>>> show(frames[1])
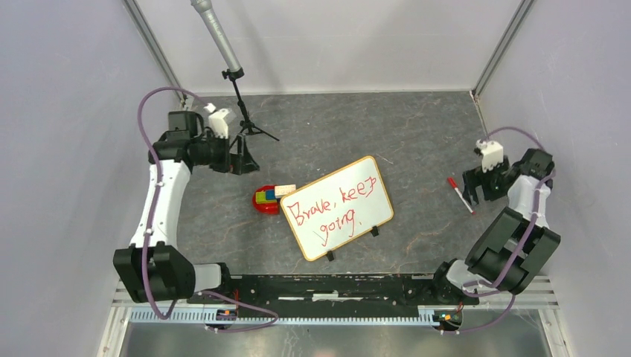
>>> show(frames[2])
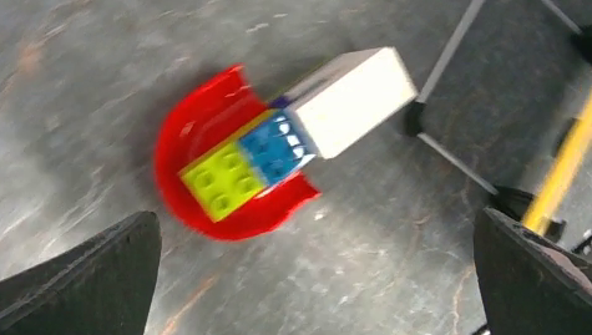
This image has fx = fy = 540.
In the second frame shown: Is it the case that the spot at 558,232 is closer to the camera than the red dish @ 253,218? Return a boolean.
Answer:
false
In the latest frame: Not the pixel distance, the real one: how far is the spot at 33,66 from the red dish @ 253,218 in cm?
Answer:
14.9
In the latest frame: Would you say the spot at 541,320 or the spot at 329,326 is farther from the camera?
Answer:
spot at 329,326
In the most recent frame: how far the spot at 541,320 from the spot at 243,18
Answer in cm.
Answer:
27.8
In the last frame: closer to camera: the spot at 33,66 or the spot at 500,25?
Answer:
spot at 33,66
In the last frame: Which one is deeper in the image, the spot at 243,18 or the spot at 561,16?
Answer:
spot at 561,16
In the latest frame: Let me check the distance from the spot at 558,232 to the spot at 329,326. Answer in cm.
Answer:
19.8
